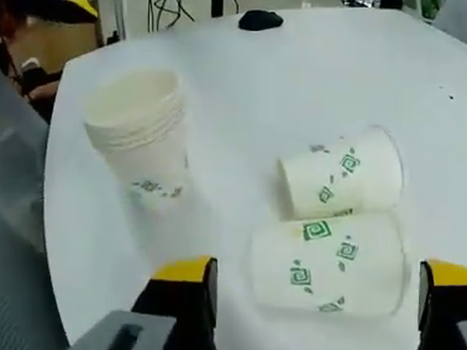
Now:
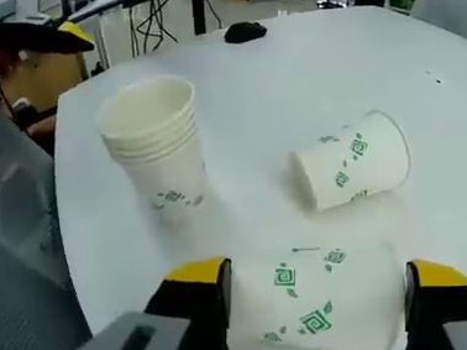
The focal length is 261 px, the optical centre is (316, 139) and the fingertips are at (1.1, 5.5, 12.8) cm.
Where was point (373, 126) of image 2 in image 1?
[369, 143]
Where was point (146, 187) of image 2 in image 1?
[124, 174]
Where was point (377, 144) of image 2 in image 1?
[369, 162]
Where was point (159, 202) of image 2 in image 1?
[136, 190]
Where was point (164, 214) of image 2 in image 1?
[142, 202]
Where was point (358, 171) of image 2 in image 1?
[345, 188]
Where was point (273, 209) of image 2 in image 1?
[253, 213]
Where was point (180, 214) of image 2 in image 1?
[157, 204]
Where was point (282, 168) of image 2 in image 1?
[269, 171]
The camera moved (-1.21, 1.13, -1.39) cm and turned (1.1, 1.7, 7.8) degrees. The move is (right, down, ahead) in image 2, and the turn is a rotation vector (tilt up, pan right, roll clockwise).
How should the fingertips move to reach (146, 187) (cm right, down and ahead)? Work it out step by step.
Match in image 1: (124, 174)
Lens distortion: too large to triangulate
Estimated depth ≈ 14.9 cm
Right of the camera ≈ -11.7 cm
Down from the camera ≈ 3.3 cm
Offset = (right, down, depth) - fingertips = (-11.7, 3.3, 14.9) - (1.1, 5.5, 12.8) = (-12.8, -2.2, 2.1) cm
Between the fingers? no
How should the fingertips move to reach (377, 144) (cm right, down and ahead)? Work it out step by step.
Match in image 1: (369, 162)
Lens distortion: small
Corrected for the turn = (369, 162) rotated by (-1.1, -1.7, -7.8) degrees = (364, 160)
Disparity in y = 160 - 144 = 16 px
Pixels from centre = 160 - 139 = 21 px
Depth = (focal length × move down - pixels from centre × move ahead) / disparity = (261 × 1.13 - 21 × (-1.39)) / 16 = (294.93 - (-29.19)) / 16 = 324.12 / 16 = 20.3 cm
Right of the camera = (x - centre x) × depth / focal length = (377 - 316) × 20.3 / 261 = 4.7 cm
Down from the camera = (y - centre y) × depth / focal length = (144 - 139) × 20.3 / 261 = 0.4 cm
Offset = (right, down, depth) - fingertips = (4.7, 0.4, 20.3) - (1.1, 5.5, 12.8) = (3.6, -5.1, 7.5) cm
Between the fingers? no
